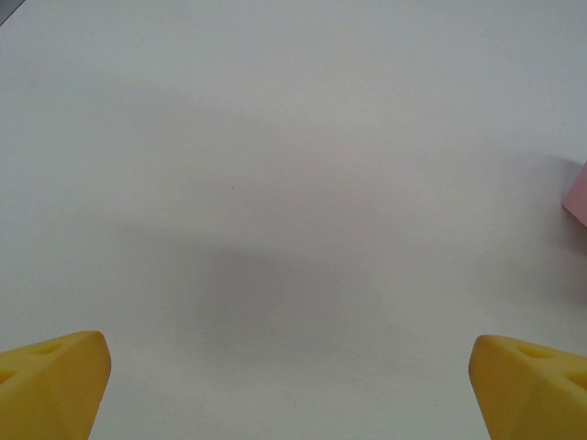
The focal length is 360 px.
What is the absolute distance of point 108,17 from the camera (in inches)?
11.95

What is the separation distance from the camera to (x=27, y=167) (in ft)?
0.78

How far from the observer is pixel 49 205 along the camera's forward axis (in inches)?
8.97

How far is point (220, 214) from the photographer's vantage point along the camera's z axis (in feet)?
0.78

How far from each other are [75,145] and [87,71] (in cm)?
7.0

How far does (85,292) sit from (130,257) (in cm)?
3.1

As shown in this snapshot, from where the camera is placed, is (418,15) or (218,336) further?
(418,15)

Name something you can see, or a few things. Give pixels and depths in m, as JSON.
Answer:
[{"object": "box", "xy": [579, 197], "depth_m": 0.256}]

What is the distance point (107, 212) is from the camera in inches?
9.07

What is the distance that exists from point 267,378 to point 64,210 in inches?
6.46

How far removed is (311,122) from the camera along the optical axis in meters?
0.28

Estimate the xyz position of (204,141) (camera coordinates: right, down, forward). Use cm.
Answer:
(-6.3, -5.7, 26.1)

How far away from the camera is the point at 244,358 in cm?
20.2

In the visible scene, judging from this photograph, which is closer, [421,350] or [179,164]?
[421,350]

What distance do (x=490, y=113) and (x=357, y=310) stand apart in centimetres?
21.4

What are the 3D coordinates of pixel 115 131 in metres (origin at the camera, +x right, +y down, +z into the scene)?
(-0.126, -0.064, 0.256)

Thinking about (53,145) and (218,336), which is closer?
(218,336)

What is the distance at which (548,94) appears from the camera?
12.76 inches
